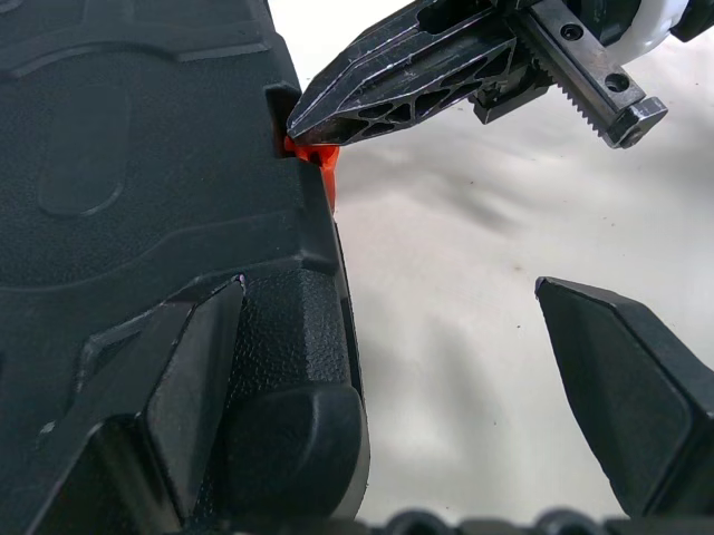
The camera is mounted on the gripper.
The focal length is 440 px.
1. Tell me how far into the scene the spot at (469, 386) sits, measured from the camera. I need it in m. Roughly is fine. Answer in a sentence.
I'd estimate 0.14 m.
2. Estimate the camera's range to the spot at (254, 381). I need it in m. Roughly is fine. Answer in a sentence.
The camera is 0.09 m from the spot at (254, 381).
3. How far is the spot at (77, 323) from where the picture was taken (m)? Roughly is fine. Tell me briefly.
Looks like 0.09 m.
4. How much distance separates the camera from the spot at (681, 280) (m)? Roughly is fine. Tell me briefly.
Close to 0.16 m.
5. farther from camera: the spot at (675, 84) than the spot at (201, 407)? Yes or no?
Yes.
